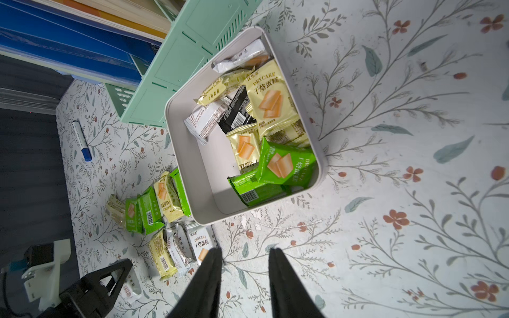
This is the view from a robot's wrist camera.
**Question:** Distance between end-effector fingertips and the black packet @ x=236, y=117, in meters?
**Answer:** Around 0.195 meters, I'd say.

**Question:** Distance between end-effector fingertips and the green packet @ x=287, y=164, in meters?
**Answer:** Around 0.125 meters, I'd say.

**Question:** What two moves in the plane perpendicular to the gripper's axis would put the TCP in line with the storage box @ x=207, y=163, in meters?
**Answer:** Shift 0.070 meters to the left and 0.062 meters down.

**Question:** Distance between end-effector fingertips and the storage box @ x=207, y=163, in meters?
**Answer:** Around 0.228 meters, I'd say.

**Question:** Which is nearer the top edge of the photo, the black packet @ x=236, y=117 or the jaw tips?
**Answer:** The black packet @ x=236, y=117 is nearer the top of the photo than the jaw tips.

